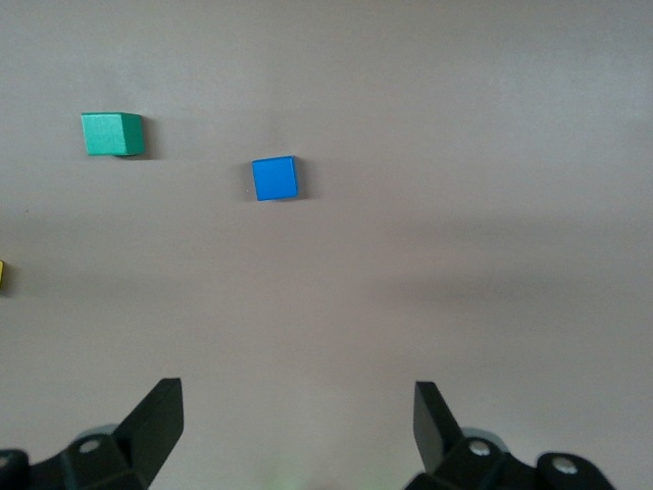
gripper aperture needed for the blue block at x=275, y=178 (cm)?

Around 5.2 cm, I'd say.

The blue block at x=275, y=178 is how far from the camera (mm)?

I'd estimate 486 mm.

